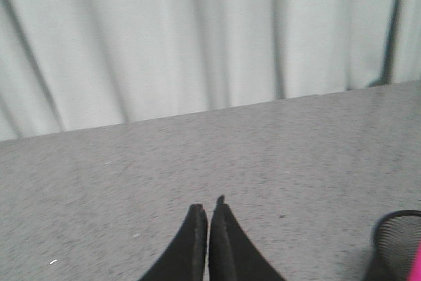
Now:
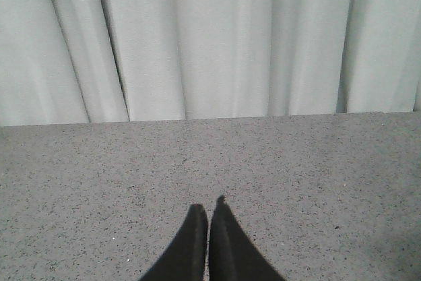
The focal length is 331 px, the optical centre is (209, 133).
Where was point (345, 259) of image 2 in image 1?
[291, 247]
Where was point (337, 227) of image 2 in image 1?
[281, 216]
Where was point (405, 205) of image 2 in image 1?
[343, 185]
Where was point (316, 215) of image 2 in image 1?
[261, 207]
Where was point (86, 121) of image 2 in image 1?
[14, 137]
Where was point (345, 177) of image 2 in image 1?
[287, 164]
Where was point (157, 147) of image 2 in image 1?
[96, 156]
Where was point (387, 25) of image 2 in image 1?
[313, 10]
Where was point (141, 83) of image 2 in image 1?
[69, 90]
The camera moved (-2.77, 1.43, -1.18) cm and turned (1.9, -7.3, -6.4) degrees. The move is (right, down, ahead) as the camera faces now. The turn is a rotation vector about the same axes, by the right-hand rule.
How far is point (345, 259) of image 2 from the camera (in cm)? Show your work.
Match in image 1: (291, 247)
Lens distortion: small
Without the rotation = (291, 247) rotated by (-1.9, 7.3, 6.4) degrees = (324, 275)
Parallax in x = 324 − 345 = -21 px
Pixels from centre = 324 − 209 = 115 px
Depth = (focal length × move right − pixels from centre × move ahead) / parallax = (331 × (-2.77) − 115 × (-1.18)) / (-21) = (-916.87 − (-135.7)) / (-21) = -781.17 / (-21) = 37.2 cm
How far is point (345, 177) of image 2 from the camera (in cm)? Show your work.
Match in image 1: (287, 164)
Lens distortion: small
Without the rotation = (287, 164) rotated by (-1.9, 7.3, 6.4) degrees = (329, 188)
Parallax in x = 329 − 345 = -16 px
Pixels from centre = 329 − 209 = 120 px
Depth = (focal length × move right − pixels from centre × move ahead) / parallax = (331 × (-2.77) − 120 × (-1.18)) / (-16) = (-916.87 − (-141.6)) / (-16) = -775.27 / (-16) = 48.5 cm
